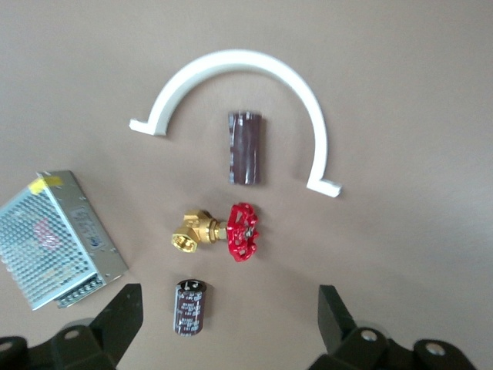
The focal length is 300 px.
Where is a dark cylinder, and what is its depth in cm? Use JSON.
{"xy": [245, 149], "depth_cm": 25.5}
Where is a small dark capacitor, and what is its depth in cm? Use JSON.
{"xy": [190, 307], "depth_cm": 28.8}
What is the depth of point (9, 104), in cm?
33.3
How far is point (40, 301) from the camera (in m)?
0.32
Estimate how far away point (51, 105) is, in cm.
32.2
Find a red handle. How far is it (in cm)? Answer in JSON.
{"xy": [232, 232], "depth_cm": 24.3}
